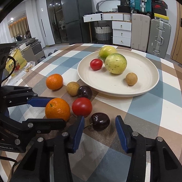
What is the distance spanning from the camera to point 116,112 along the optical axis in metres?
0.148

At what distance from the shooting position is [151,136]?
4.02 inches

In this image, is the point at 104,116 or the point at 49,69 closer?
the point at 104,116

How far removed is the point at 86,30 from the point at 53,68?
2.060 m

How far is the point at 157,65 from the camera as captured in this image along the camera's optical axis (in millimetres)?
240

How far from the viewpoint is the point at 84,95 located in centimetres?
16.0

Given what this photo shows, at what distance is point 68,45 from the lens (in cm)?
235.1

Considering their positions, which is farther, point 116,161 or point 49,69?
point 49,69

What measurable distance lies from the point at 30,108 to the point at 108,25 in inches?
81.67

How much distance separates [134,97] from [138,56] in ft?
0.549

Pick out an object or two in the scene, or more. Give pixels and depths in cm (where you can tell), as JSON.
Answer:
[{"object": "yellow snack bag", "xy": [13, 61]}, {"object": "cream plate", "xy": [149, 83], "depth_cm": 17.1}, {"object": "brown longan", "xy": [72, 88], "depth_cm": 17.3}, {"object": "dark plum", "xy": [100, 123], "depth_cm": 11.8}, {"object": "red tomato", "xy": [82, 106], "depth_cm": 13.0}]

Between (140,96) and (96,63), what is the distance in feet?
0.455

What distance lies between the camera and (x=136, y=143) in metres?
0.055

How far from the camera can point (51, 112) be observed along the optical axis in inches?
4.79

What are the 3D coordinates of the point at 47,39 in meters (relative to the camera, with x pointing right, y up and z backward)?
(-1.844, 2.176, -2.783)

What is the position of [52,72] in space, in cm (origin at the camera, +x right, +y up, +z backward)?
(-13.8, 6.7, -28.3)

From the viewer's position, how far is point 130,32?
120.9 cm

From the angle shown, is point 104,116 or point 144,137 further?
point 104,116
